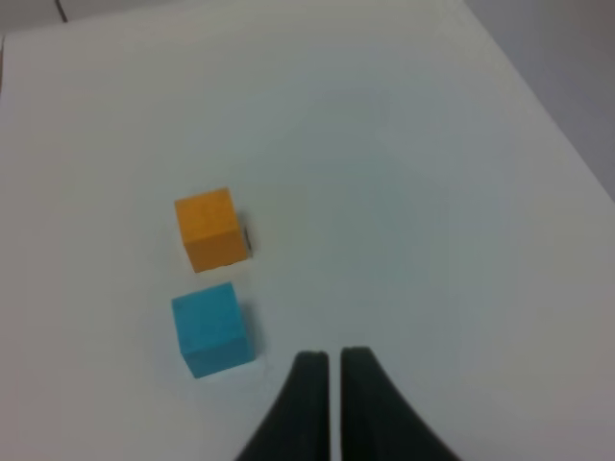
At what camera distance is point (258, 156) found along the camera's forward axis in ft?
1.641

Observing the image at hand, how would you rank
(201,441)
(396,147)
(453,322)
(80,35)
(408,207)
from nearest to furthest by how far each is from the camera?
1. (201,441)
2. (453,322)
3. (408,207)
4. (396,147)
5. (80,35)

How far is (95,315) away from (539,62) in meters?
0.423

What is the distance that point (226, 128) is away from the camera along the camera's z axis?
525 millimetres

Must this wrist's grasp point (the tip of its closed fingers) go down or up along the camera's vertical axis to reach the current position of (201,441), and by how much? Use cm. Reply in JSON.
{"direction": "down", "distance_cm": 9.5}

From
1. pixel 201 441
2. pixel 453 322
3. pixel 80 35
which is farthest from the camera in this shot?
pixel 80 35

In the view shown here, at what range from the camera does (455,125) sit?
1.664 feet

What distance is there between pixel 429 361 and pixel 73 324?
246 millimetres

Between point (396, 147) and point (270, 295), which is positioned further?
point (396, 147)

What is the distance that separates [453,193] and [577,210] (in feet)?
0.299

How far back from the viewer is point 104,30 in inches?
24.89

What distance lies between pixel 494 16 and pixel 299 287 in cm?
35.2

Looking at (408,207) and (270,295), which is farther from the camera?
(408,207)

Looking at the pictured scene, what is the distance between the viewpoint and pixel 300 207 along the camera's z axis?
462 mm

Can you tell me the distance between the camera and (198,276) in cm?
42.8

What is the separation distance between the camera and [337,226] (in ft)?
1.470

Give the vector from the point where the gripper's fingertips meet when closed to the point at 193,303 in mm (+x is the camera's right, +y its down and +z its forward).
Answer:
(-76, 13, 249)

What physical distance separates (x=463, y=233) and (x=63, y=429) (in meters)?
0.303

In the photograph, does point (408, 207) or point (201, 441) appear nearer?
point (201, 441)

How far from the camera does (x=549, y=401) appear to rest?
353 millimetres

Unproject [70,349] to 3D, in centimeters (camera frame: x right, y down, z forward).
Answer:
(-16.0, 7.8, 39.8)

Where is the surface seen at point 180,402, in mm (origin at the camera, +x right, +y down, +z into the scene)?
(-79, 107, 369)

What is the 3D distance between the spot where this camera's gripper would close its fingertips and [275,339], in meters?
0.276

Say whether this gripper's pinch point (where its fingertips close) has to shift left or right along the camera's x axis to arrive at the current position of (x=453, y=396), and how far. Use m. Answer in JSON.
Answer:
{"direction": "right", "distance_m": 0.086}

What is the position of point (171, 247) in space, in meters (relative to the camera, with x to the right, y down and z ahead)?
(-0.103, 0.010, 0.446)

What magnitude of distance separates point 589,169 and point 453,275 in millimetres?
155

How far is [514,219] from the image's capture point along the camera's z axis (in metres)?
0.440
